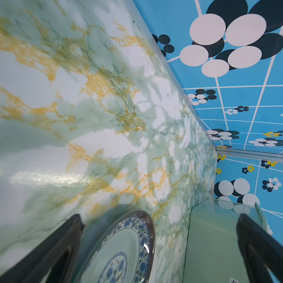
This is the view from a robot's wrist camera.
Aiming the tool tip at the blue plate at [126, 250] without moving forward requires 4.2 cm left and 14.0 cm down.
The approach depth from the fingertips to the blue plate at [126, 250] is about 6.2 cm.
